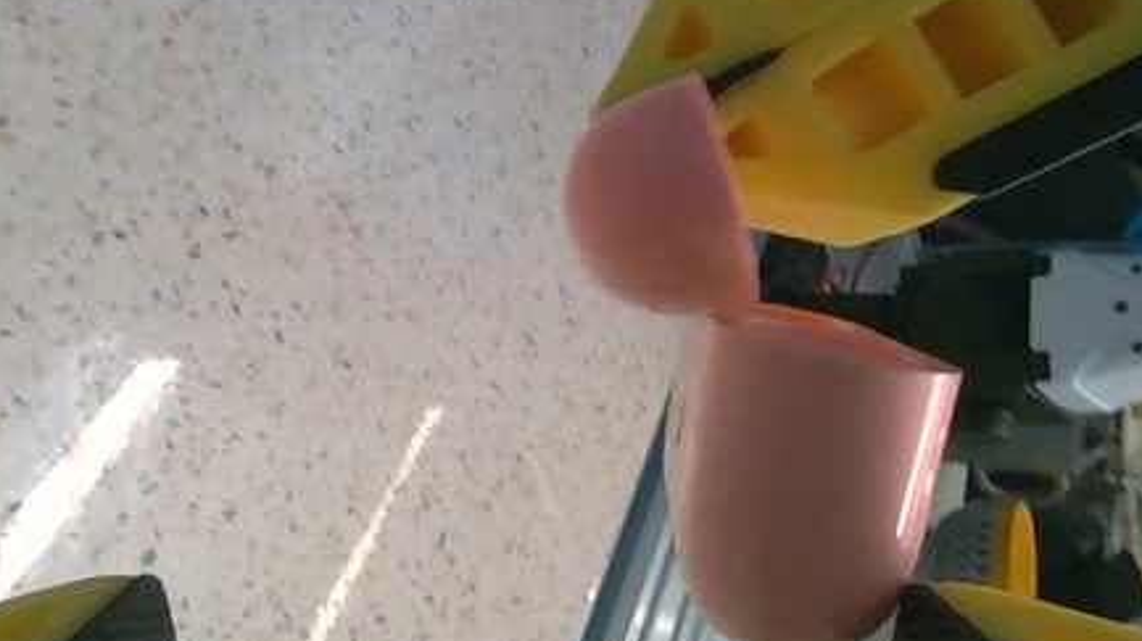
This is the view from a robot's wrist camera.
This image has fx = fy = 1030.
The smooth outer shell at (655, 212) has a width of 15 mm.
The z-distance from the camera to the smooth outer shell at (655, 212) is 89 mm.
